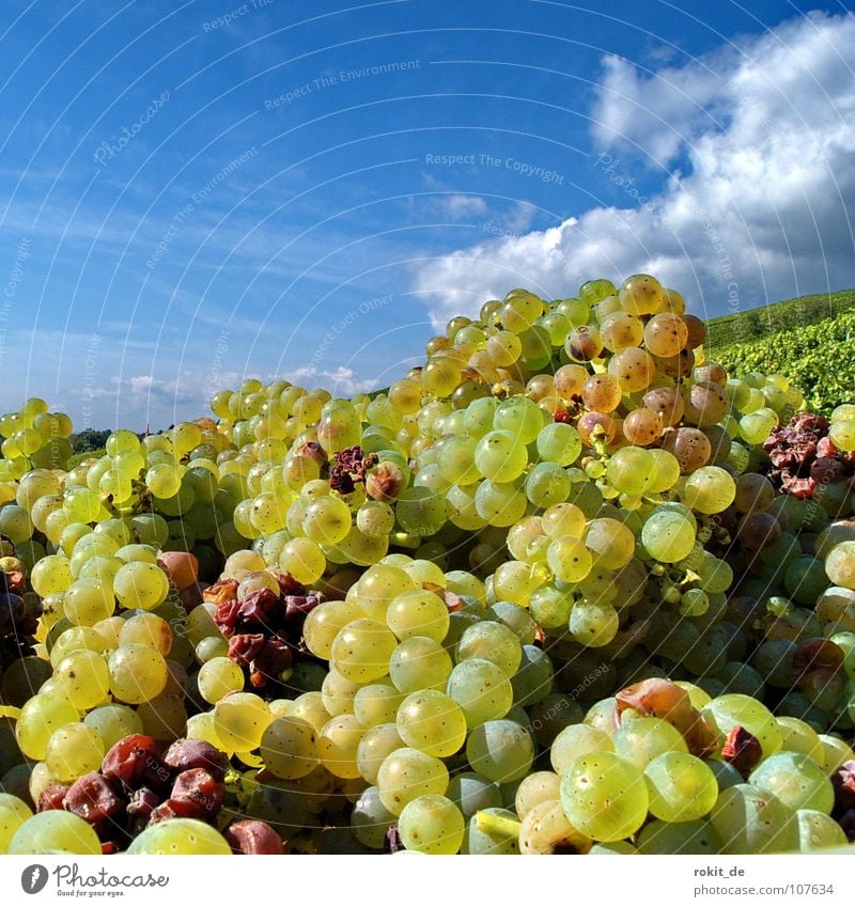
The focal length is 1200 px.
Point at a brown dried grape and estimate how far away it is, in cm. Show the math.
Pixel: (197, 757)
Edges: (167, 750), (228, 765)
Span in the image = sqrt((228 - 167)**2 + (765 - 750)**2) = 63 px
True span ~ 1.3 cm
Depth = focal length * true span / span in the image = 1200 * 1.3 / 63 = 24.8 cm
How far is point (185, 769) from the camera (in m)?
0.246
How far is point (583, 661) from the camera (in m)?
0.284
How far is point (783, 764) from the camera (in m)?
0.235
